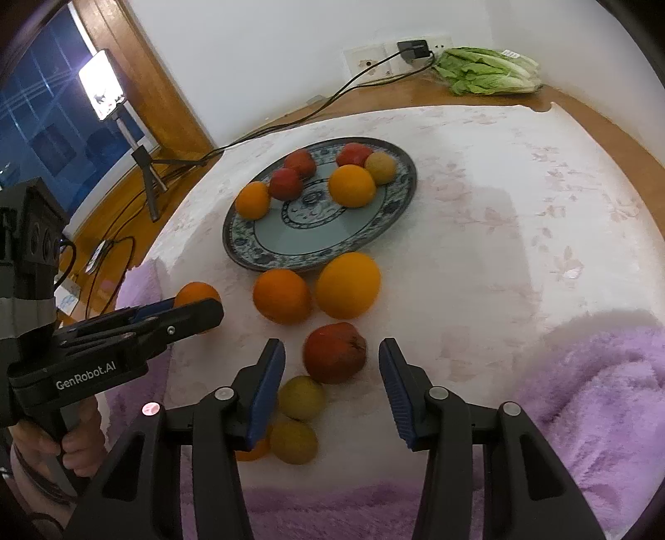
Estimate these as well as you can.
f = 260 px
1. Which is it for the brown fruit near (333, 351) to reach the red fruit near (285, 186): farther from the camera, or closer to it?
farther
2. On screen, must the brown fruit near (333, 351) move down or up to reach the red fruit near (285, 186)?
up
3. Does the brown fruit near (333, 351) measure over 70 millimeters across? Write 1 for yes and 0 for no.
0
